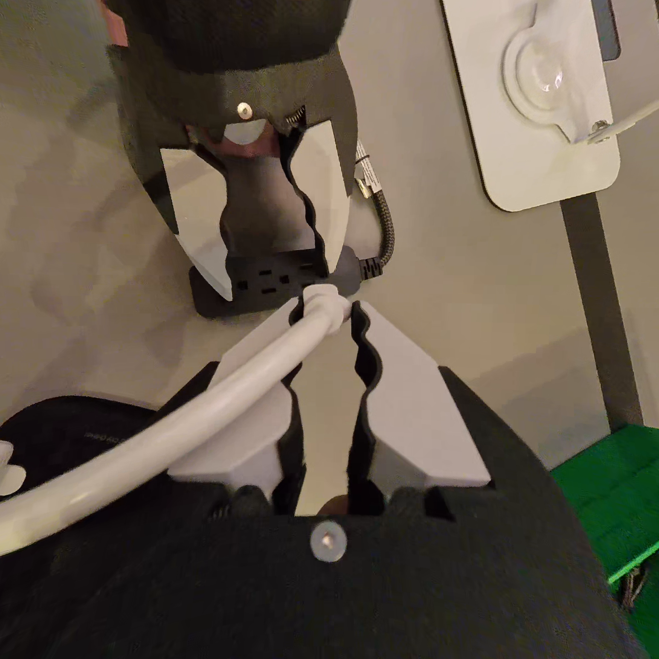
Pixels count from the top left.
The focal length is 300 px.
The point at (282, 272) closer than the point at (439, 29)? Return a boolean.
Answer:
True
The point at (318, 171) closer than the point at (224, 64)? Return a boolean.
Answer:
False
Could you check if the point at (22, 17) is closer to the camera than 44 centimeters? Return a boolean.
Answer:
True
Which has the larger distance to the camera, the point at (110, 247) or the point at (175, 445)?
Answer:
The point at (110, 247) is further.
